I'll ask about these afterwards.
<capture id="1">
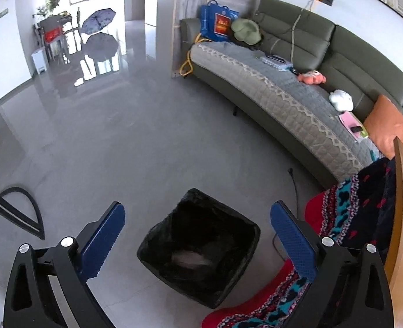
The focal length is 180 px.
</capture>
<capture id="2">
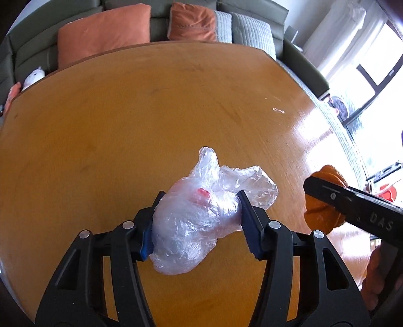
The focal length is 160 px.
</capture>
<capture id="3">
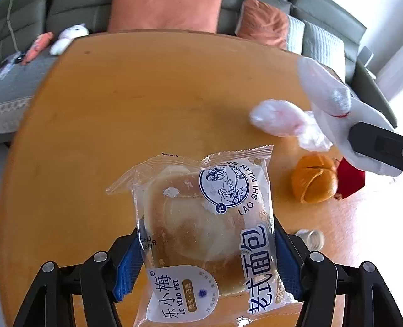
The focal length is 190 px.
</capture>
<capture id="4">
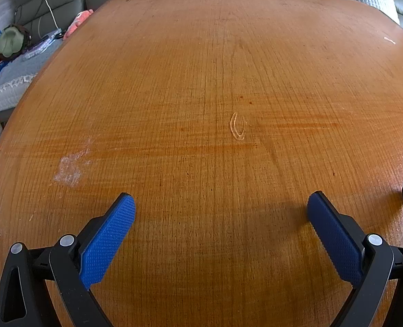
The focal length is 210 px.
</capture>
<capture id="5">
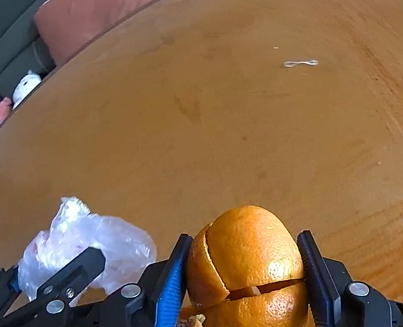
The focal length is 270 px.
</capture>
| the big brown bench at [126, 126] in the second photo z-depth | 17.0 centimeters |
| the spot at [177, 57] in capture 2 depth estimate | 25.3 centimeters |
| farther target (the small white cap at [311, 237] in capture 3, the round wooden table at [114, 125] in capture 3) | the round wooden table |
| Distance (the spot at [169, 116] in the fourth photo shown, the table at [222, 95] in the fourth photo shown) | 4.4 centimeters |
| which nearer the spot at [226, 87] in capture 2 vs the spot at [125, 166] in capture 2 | the spot at [125, 166] in capture 2 |
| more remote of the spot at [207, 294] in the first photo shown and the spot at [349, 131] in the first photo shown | the spot at [349, 131] in the first photo shown |
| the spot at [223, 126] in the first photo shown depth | 123.1 centimeters |
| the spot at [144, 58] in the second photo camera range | 23.3 centimeters |
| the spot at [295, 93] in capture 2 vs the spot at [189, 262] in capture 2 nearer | the spot at [189, 262] in capture 2 |
